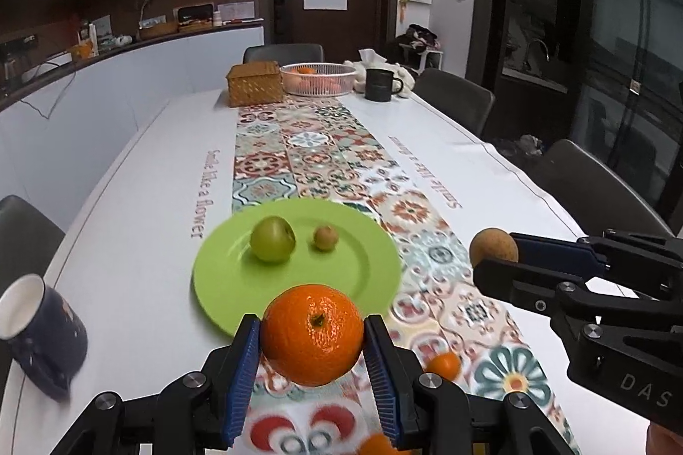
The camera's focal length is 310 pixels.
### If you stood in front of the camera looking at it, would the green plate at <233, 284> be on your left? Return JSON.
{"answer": "no"}

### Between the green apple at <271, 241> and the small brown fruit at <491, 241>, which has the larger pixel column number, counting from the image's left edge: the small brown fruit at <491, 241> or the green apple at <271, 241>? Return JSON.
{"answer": "the small brown fruit"}

